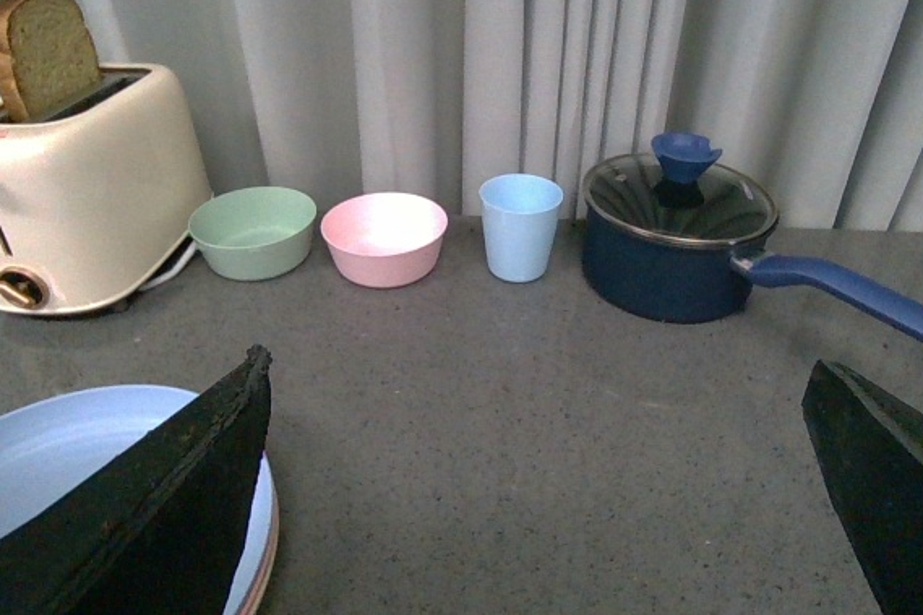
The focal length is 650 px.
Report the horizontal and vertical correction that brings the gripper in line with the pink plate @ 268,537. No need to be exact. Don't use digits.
left by one hundred sixteen millimetres / down by two hundred twenty-eight millimetres
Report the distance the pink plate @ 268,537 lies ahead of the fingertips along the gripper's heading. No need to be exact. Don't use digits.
one hundred twenty-nine millimetres
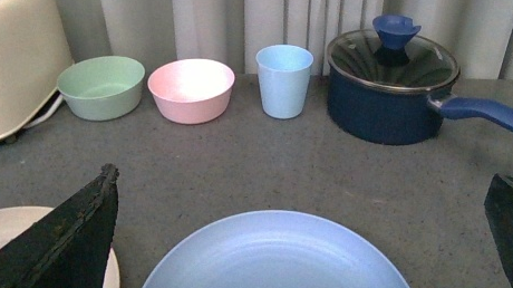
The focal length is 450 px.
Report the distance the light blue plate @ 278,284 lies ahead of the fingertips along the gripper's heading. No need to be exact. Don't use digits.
one hundred seventy-two millimetres
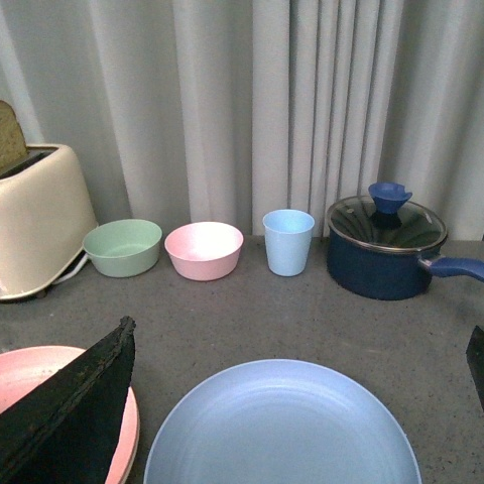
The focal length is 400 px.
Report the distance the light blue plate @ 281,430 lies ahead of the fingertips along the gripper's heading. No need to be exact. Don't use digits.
one hundred sixty-six millimetres
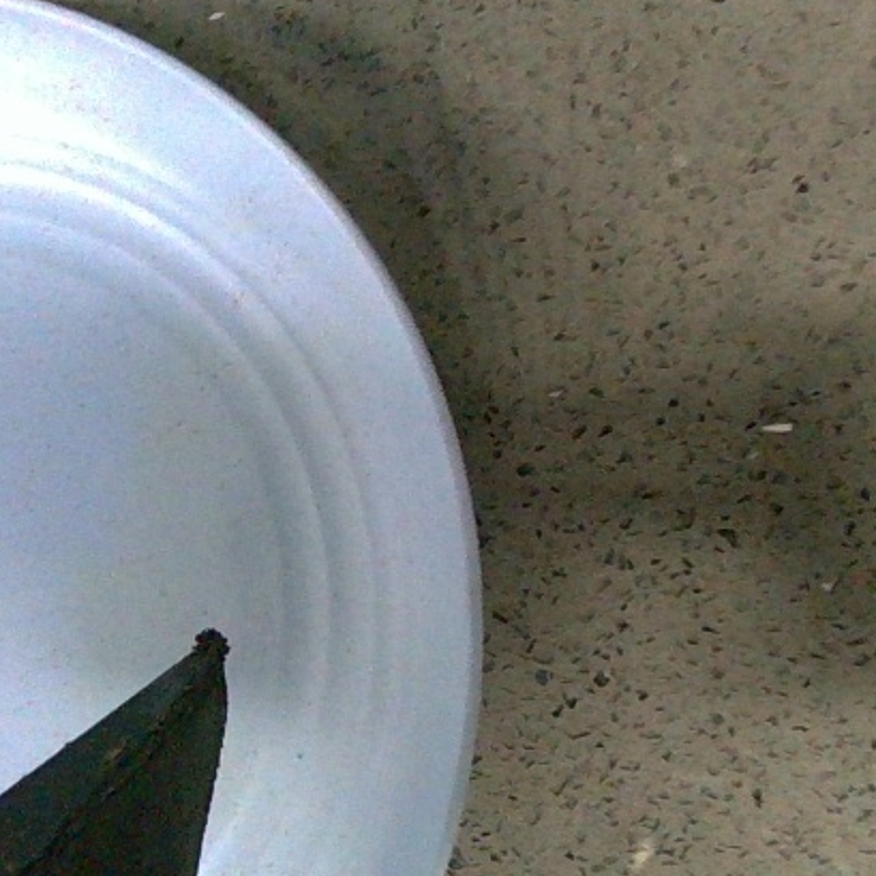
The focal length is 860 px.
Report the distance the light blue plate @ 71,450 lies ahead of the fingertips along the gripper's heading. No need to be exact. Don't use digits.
sixty millimetres
